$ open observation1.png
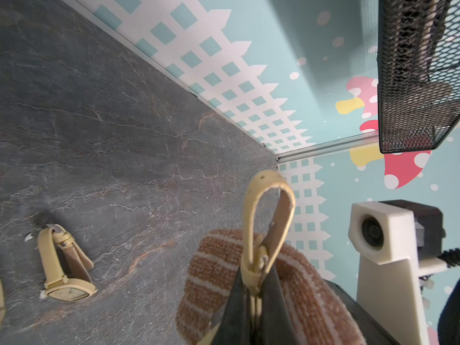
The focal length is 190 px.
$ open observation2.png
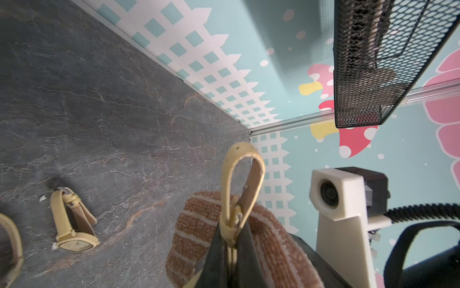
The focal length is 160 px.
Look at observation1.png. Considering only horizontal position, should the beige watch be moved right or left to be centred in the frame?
right
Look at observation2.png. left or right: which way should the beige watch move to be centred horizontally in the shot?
right
